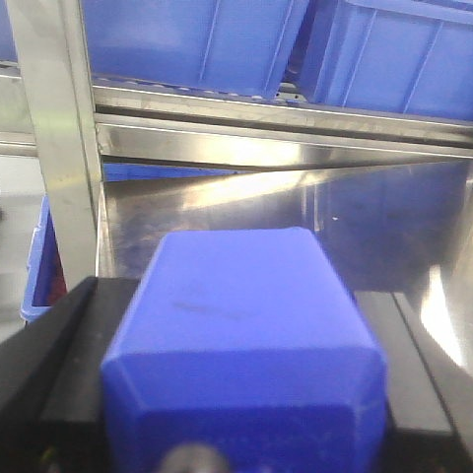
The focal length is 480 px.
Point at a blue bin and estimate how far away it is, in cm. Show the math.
Location: (243, 352)
Edges: (108, 350), (381, 350)
Size in pixels = 381 − 108 = 273 px
Real size ≈ 4.0 cm
Depth = focal length × real size / size in pixels = 480 × 4.0 / 273 = 7.0 cm
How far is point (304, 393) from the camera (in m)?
0.069
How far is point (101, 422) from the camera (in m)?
0.075
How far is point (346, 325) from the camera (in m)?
0.077
